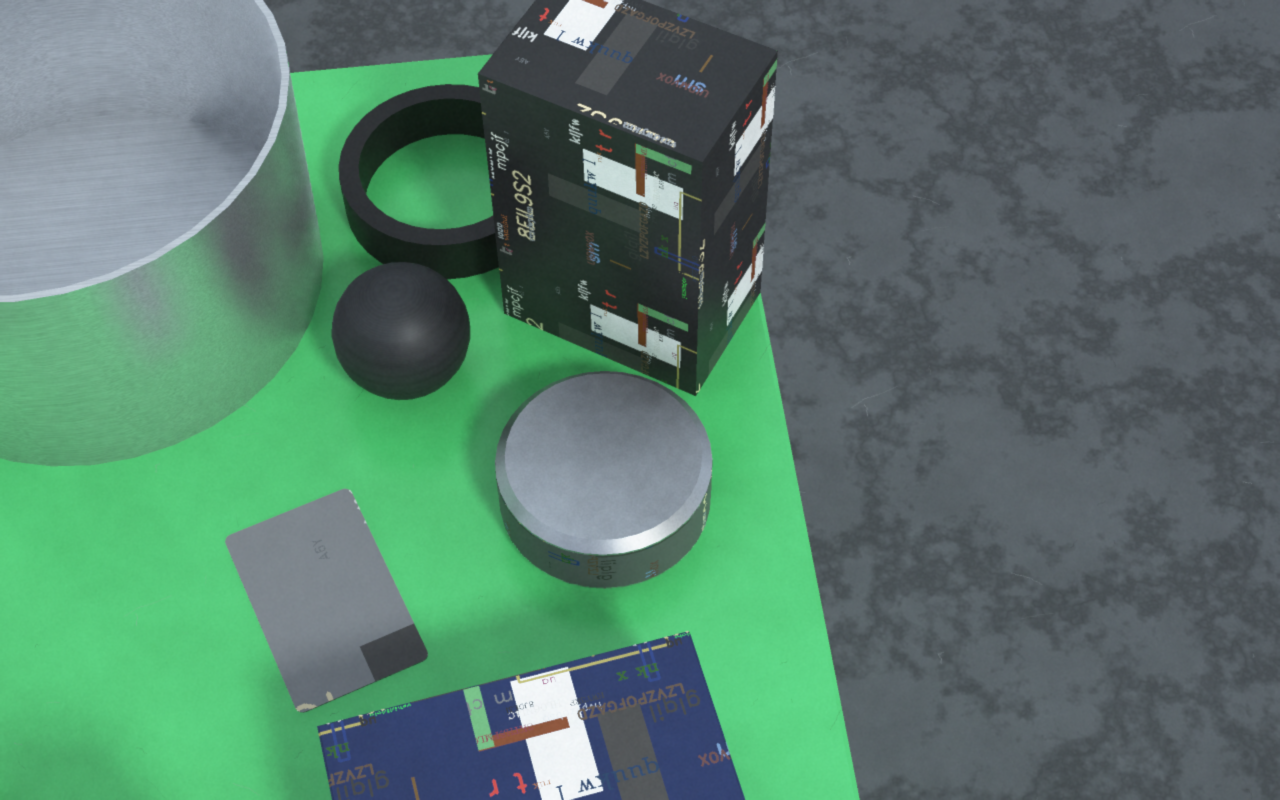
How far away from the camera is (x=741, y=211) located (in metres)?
0.760

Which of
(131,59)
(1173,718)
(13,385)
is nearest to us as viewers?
(13,385)

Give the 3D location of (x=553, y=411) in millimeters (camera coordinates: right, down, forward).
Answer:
(-34, 5, 765)

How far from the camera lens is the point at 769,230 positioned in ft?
5.648

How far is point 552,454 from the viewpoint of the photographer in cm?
75.3

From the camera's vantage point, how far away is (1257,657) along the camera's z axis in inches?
58.32

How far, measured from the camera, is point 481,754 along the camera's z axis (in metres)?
0.643

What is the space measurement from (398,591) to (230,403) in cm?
11.4

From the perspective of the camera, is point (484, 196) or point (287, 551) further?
point (484, 196)

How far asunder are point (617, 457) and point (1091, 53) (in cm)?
122.4

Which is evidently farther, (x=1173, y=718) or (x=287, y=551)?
(x=1173, y=718)

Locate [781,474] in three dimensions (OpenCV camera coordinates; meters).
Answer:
(0.058, 0.030, 0.789)

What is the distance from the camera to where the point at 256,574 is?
2.505 feet

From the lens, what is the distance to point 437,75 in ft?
3.003

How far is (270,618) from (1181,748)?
896 millimetres

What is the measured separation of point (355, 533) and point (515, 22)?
117.2 centimetres

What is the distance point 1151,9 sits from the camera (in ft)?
6.142
